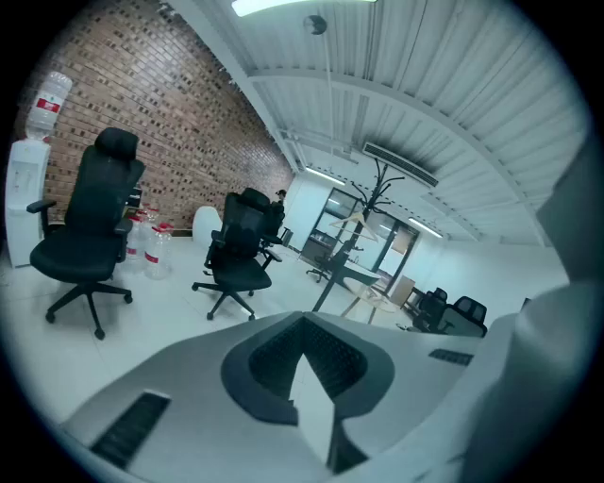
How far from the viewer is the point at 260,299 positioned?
2.306m

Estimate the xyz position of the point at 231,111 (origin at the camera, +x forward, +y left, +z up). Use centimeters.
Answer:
(233.8, 157.6, 275.7)

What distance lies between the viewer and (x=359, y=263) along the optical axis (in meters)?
6.961

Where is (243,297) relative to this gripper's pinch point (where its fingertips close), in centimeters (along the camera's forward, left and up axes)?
(200.3, 98.6, -90.9)

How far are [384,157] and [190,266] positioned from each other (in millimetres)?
4569

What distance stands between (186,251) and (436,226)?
891.4 centimetres

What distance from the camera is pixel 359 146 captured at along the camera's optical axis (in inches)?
134.26

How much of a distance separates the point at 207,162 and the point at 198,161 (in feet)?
0.721

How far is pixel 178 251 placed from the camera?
2.205 meters

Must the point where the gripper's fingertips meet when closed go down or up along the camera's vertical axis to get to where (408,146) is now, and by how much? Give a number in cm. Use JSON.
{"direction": "up", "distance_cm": 209.6}

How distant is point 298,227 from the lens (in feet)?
23.581

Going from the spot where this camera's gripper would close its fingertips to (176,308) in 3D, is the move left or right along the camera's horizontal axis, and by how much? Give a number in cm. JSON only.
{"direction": "left", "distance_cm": 148.6}

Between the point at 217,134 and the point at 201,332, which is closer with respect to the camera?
the point at 201,332

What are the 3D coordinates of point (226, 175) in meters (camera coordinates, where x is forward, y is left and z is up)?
(3.232, 1.950, 1.572)

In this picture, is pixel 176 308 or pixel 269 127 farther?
pixel 269 127

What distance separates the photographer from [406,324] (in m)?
3.991

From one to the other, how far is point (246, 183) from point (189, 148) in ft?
7.031

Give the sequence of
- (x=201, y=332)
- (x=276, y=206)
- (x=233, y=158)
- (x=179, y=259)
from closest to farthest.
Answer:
(x=201, y=332) → (x=179, y=259) → (x=233, y=158) → (x=276, y=206)

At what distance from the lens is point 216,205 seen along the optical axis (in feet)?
10.904

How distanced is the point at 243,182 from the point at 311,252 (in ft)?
11.821

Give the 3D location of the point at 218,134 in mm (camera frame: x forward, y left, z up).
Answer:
(2408, 1820, 2208)

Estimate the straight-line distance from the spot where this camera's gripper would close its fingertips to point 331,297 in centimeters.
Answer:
407.8

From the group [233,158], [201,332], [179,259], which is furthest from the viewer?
[233,158]

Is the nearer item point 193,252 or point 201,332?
point 201,332

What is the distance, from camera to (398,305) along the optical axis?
6.056 metres

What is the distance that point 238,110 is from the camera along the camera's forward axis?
2.465m

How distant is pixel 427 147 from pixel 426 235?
5591mm
